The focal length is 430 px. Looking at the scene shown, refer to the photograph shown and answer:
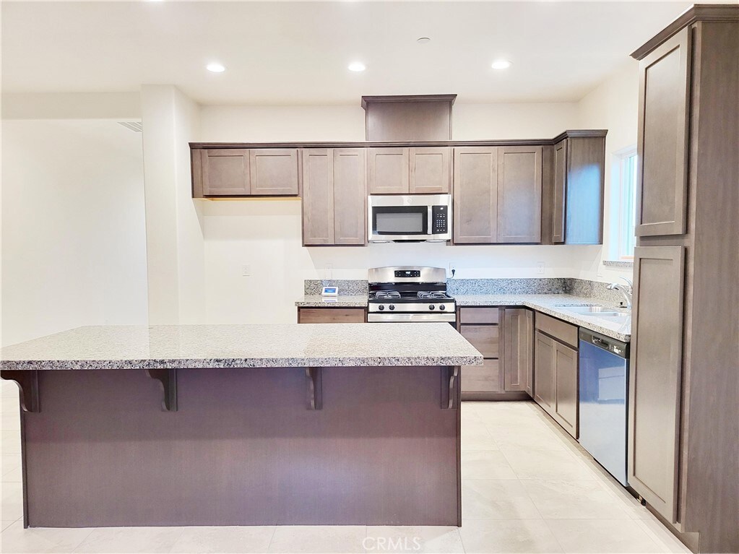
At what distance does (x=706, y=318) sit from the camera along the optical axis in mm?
1781

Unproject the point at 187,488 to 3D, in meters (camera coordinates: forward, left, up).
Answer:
(2.04, 0.87, -1.01)

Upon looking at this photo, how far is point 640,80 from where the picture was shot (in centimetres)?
213

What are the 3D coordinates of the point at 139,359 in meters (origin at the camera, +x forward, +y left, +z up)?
(1.68, 0.91, -0.32)

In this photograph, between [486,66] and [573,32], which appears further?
[486,66]

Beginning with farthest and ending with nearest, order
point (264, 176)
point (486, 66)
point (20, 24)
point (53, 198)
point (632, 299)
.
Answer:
point (53, 198) → point (264, 176) → point (486, 66) → point (20, 24) → point (632, 299)

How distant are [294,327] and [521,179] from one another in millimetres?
2603

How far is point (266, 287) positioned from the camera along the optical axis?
14.2ft

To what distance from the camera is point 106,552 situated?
188cm

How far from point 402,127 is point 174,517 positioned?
11.2 feet

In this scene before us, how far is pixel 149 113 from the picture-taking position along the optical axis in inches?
141

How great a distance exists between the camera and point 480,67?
130 inches

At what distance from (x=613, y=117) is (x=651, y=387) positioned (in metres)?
2.42

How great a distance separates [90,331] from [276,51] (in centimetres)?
218

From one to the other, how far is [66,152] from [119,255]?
1.24m

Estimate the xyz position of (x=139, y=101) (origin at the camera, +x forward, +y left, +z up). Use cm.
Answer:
(383, 207, 158)

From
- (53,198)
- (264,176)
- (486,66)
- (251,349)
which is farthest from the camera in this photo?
(53,198)

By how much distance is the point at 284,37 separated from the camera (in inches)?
111

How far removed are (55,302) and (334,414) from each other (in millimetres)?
4262

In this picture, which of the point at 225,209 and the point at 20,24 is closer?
the point at 20,24

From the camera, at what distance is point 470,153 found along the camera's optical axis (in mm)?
3854

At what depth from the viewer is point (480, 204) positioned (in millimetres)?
3891

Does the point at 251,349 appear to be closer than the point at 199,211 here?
Yes
